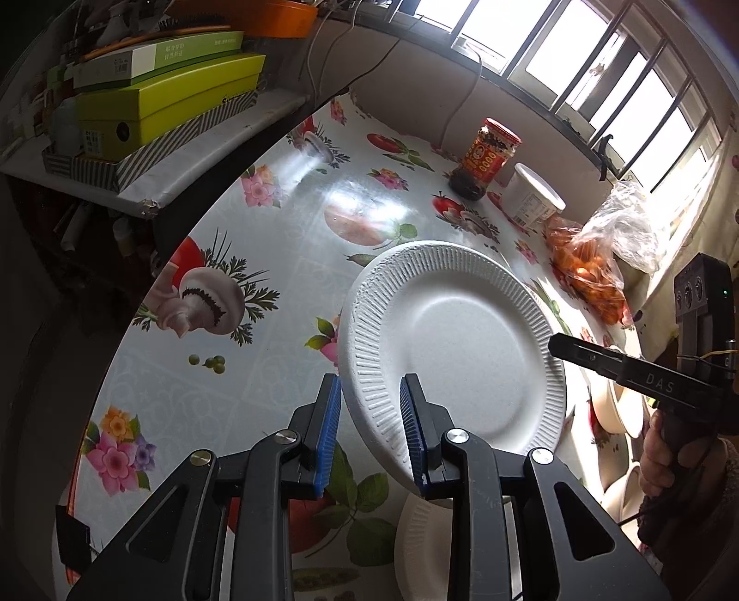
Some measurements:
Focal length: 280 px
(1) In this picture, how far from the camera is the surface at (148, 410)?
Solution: 12.8 centimeters, roughly.
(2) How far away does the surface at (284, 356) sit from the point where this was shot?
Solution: Approximately 18.3 centimeters.
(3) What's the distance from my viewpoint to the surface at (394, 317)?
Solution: About 16.1 centimeters.
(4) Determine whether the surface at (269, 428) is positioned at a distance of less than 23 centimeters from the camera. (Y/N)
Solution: Y
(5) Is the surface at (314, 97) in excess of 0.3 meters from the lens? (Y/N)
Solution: Y
